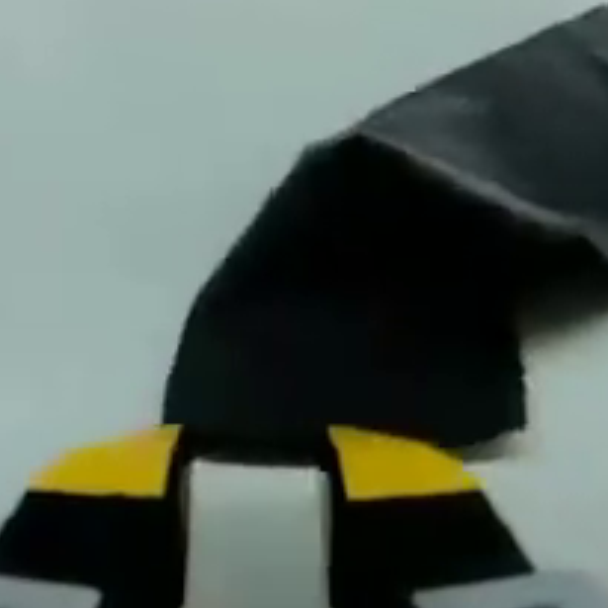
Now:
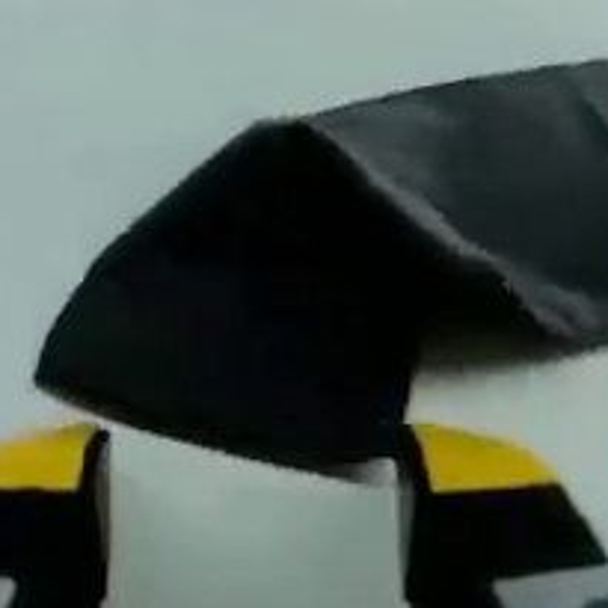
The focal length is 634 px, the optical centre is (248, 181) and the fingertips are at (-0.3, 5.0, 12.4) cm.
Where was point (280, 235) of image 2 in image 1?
[348, 251]
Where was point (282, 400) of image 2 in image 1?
[395, 401]
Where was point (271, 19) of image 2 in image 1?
[265, 46]
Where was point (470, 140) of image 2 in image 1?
[496, 119]
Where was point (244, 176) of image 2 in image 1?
[314, 196]
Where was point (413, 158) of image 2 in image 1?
[464, 146]
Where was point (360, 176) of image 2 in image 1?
[428, 173]
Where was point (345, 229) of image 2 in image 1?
[423, 226]
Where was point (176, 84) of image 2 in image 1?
[193, 130]
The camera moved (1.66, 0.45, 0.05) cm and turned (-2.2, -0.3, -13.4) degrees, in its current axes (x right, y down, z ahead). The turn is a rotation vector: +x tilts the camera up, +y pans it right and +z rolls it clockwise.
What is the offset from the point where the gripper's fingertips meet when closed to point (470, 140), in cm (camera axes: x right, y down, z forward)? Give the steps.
Same point in image 1: (496, 119)
Lens distortion: too large to triangulate
Depth ≈ 21.7 cm
Right of the camera ≈ 7.9 cm
Down from the camera ≈ -1.4 cm
Offset = (right, down, depth) − fingertips = (7.9, -1.4, 21.7) − (-0.3, 5.0, 12.4) = (8.2, -6.4, 9.3) cm
Would the fingertips close on that exact spot? no
